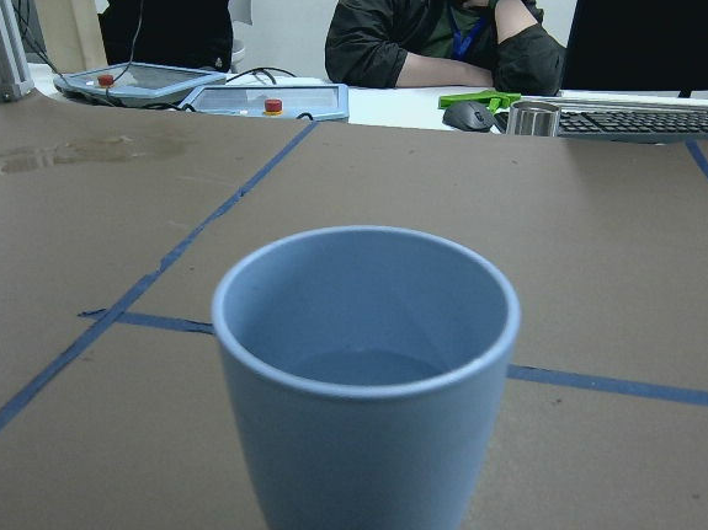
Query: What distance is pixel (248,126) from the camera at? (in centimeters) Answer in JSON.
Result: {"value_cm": 65.0}
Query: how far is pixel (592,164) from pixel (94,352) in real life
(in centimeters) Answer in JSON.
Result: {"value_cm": 45.9}
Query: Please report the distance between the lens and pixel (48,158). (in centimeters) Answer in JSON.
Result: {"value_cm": 55.8}
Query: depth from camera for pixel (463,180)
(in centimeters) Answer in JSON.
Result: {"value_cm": 50.6}
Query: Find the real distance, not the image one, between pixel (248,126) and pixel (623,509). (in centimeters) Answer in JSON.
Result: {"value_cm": 55.0}
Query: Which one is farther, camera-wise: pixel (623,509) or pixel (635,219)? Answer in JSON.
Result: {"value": "pixel (635,219)"}
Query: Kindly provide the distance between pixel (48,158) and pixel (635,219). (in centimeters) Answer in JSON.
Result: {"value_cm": 53.3}
